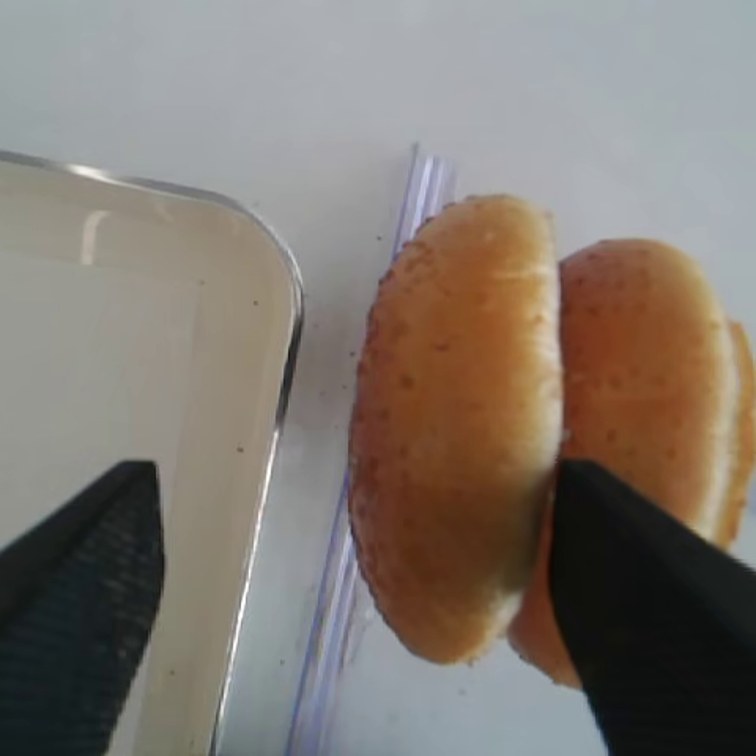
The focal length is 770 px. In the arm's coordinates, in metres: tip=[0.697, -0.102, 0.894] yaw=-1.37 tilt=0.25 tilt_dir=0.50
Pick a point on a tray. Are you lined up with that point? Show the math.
Tray: pixel (40, 340)
Spot straight below the gripper: (357, 493)
Error right in the image ≈ -0.098 m
Error up in the image ≈ 0.014 m
Image right, in the arm's axes = (cos(yaw), sin(yaw)) = (cos(-1.37), sin(-1.37)) = (0.199, -0.980)
Image up, in the arm's axes = (-sin(yaw), cos(yaw)) = (0.980, 0.199)
Move = error right × image right + error up × image up = -0.098 × (0.199, -0.980) + 0.014 × (0.980, 0.199) = (-0.006, 0.099) m
New position = tip + move = (0.697, -0.102) + (-0.006, 0.099) = (0.691, -0.003) m
Distance to move = √((-0.006)² + 0.099²) = 0.099 m
Lined up (within 0.02 m)? 0.099 ≥ 0.02, so no
